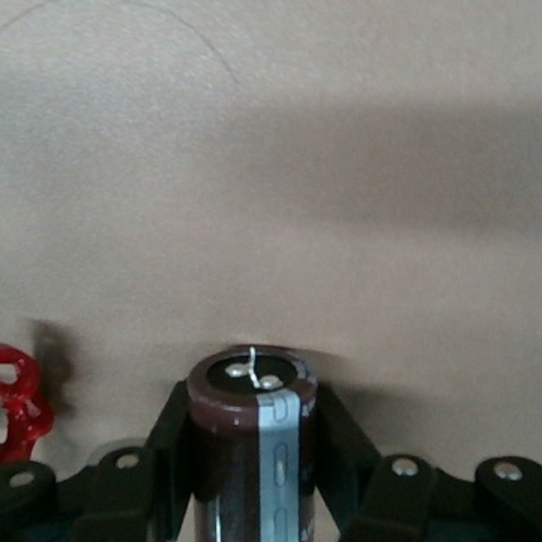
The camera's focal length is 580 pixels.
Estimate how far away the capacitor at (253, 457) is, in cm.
13.6
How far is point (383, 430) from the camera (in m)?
0.152
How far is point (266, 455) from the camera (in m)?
0.129
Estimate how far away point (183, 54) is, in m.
0.142
